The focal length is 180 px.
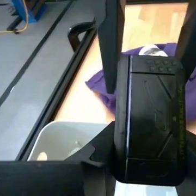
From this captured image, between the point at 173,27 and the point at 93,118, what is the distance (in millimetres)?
311

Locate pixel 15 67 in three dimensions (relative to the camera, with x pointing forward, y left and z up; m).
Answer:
(1.998, 0.863, 0.326)

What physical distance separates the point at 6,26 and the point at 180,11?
9.027 ft

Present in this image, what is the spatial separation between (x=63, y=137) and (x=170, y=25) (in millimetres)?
378

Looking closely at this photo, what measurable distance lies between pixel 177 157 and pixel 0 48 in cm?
261.7

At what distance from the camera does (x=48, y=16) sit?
2521 millimetres

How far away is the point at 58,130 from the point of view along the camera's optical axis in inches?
10.32

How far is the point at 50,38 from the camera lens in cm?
215.6

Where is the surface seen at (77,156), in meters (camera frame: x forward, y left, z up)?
(0.066, 0.007, -0.021)

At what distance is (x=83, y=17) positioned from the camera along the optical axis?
2.266 meters

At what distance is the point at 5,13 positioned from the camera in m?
2.924

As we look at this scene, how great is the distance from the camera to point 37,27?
239.8cm

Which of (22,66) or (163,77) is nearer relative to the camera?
(163,77)

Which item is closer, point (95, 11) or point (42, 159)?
point (95, 11)

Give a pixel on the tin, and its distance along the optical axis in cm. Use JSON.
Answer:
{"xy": [153, 50], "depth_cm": 32.6}

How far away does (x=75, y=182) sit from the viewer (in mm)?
39

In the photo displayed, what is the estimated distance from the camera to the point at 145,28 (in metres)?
0.451
